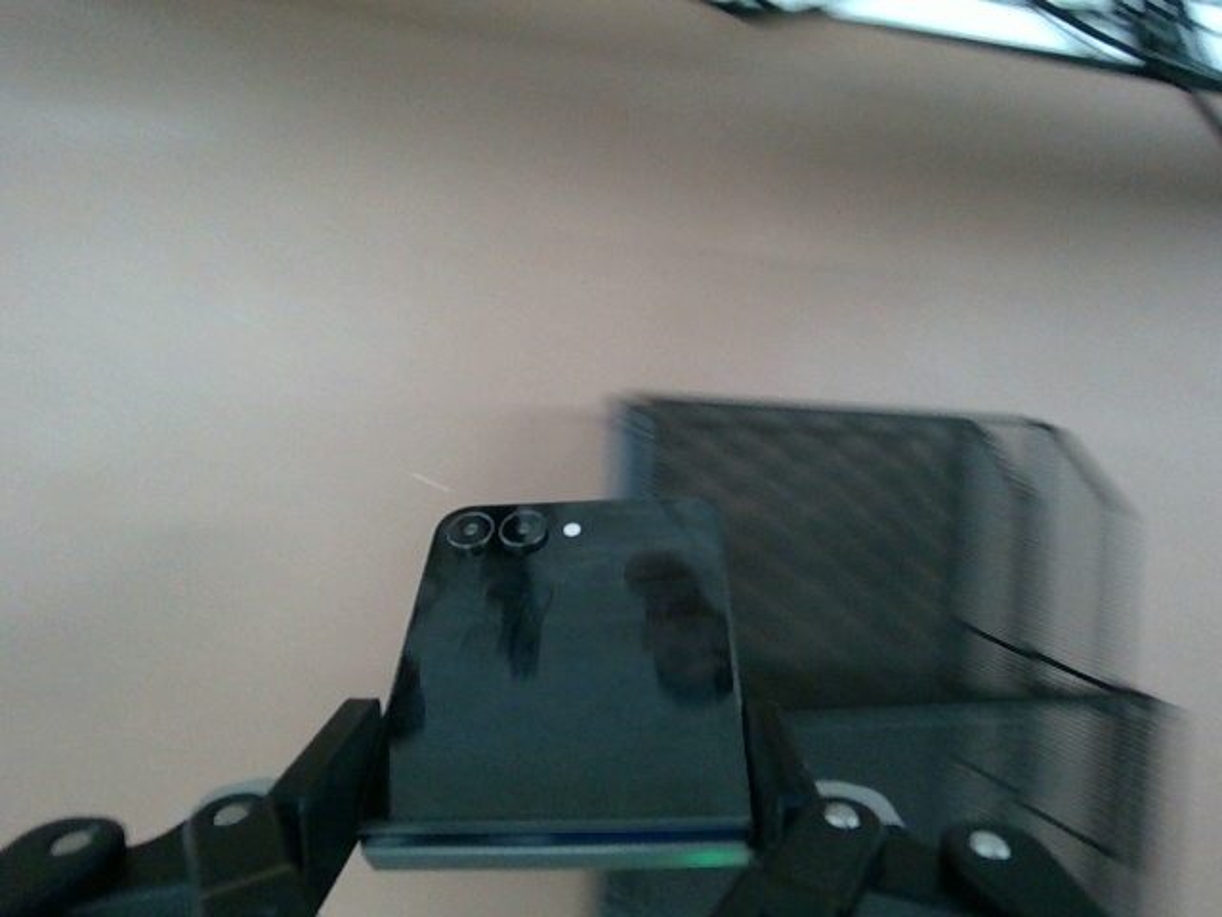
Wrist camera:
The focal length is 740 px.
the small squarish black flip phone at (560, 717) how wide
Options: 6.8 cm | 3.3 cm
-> 6.8 cm
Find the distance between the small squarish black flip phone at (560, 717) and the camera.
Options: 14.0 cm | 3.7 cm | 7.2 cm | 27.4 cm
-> 14.0 cm
